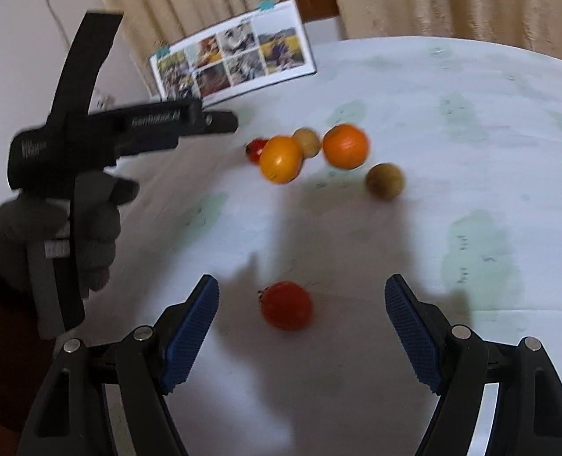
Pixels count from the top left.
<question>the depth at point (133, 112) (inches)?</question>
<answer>4.7 inches or so.</answer>
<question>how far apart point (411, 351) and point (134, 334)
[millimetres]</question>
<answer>93 millimetres</answer>
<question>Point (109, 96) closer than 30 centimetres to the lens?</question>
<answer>no</answer>
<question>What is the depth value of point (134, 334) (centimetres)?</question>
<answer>Estimated at 7.5 centimetres.</answer>
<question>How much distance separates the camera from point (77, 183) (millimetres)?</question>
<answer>Roughly 135 millimetres.</answer>
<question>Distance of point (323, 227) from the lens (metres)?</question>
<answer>About 0.183 metres from the camera.</answer>
